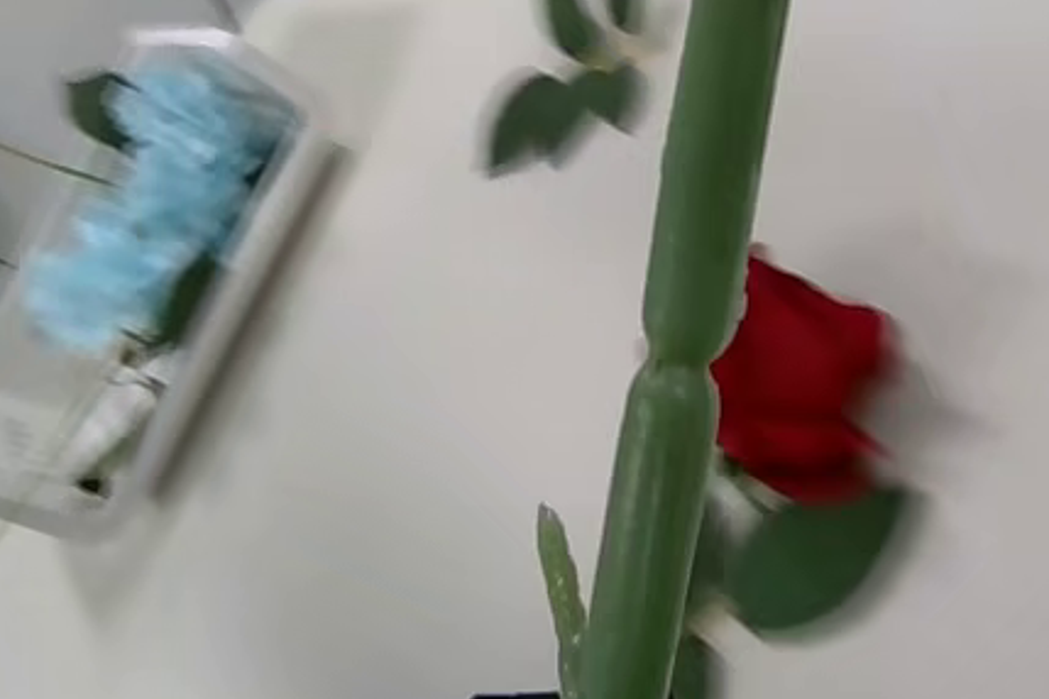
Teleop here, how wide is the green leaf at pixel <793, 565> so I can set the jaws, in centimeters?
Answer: About 3.4 centimeters.
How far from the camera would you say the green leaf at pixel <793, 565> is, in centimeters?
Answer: 31.6 centimeters, roughly.
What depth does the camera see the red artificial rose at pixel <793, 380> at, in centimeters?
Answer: Maybe 29.3 centimeters.
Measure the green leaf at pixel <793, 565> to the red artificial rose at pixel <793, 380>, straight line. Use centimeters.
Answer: They're about 6.9 centimeters apart.
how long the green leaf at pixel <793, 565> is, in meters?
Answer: Best guess, 0.062 meters.
